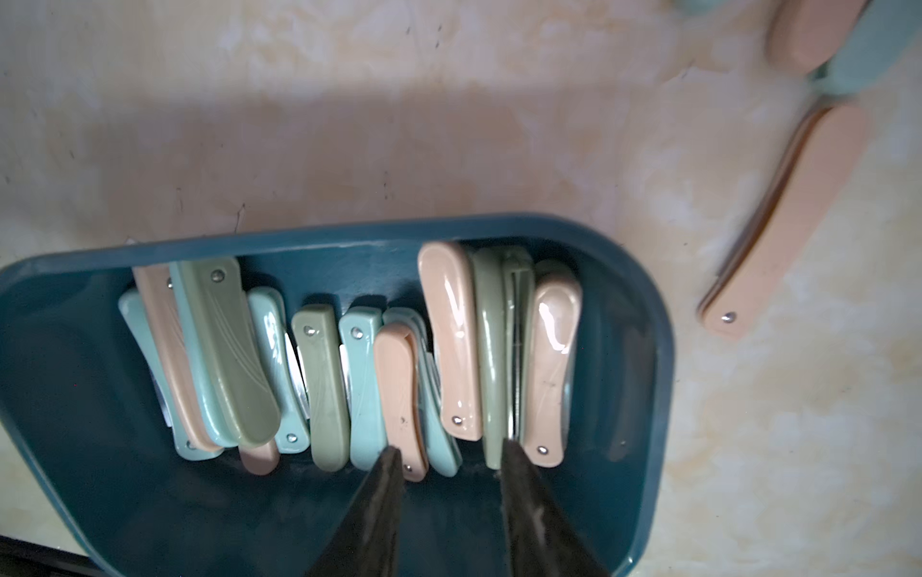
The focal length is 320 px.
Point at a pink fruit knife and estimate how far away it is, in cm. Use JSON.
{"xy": [451, 339], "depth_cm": 15.1}
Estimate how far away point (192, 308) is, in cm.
15.0
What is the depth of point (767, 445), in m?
0.188
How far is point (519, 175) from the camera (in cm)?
14.8
